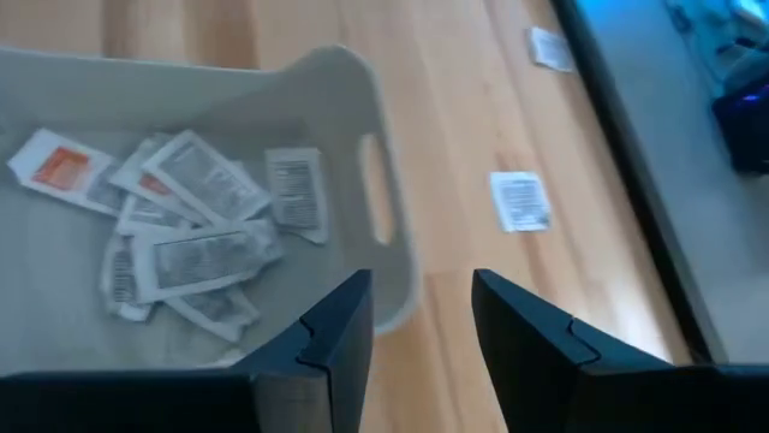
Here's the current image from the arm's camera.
width of the white wrapper @ (x=60, y=167)?
[A] 1.2 inches
[B] 0.6 inches
[C] 2.4 inches
[D] 0.3 inches
A
